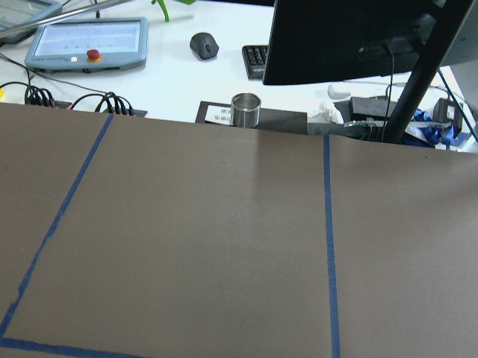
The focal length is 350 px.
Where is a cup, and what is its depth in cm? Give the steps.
Position in the image: (244, 104)
Opposite edges: (245, 93), (245, 127)
Apparent span = 127 − 93 = 34 px
Real span ≈ 6.5 cm
Distance from the camera = focal length × real span / apparent span = 350 × 6.5 / 34 = 66.9 cm
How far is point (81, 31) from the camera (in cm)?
93.7
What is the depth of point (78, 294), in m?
0.439
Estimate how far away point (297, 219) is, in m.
0.523
